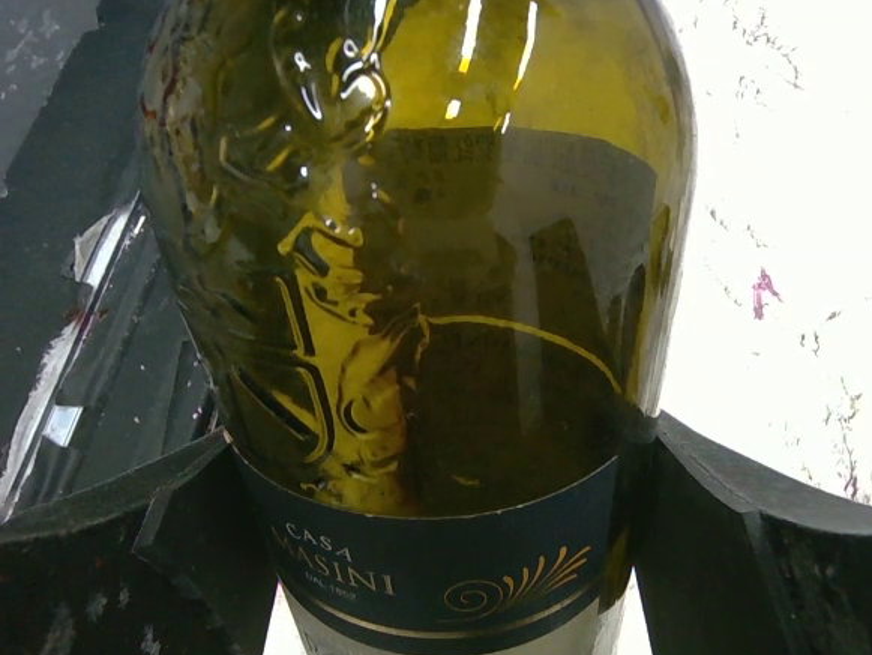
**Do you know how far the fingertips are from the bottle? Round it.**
0.10 m

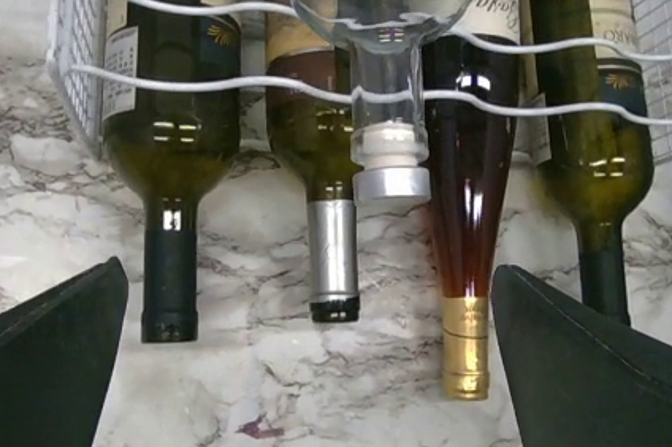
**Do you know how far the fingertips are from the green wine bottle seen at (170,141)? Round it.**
0.19 m

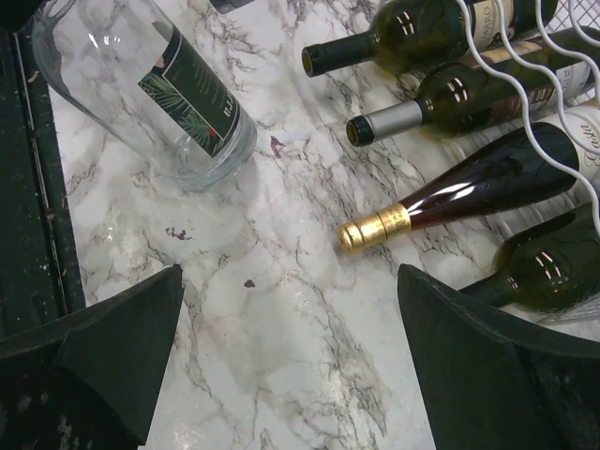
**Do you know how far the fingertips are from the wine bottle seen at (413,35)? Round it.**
0.33 m

